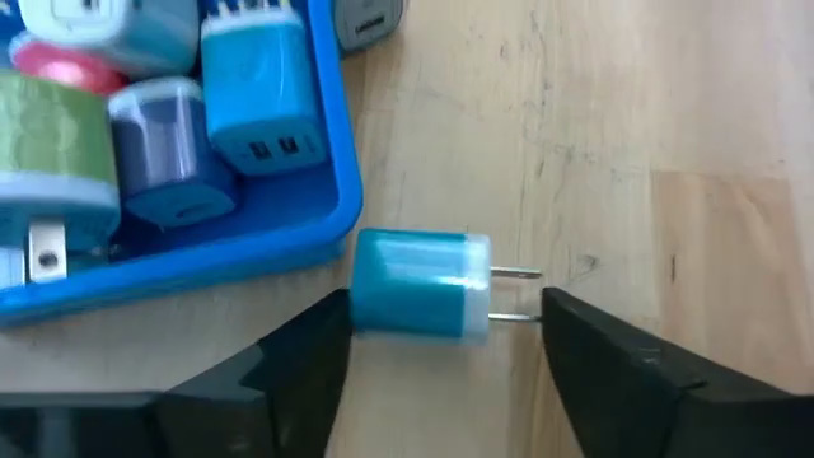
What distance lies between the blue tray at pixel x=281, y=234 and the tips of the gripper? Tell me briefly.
0.049 meters in a straight line.
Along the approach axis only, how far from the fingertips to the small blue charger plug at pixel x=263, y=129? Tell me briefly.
Still 0.026 meters.
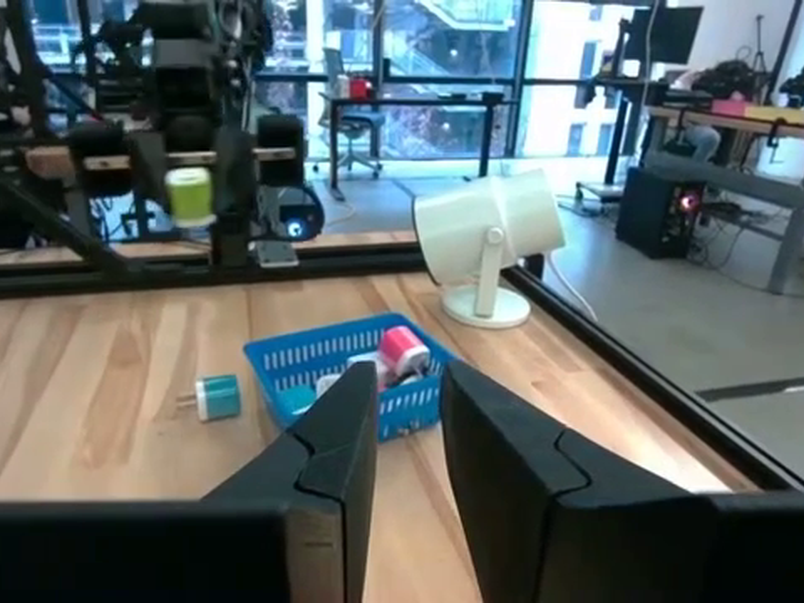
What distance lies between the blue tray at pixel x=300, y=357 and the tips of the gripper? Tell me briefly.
0.366 meters in a straight line.
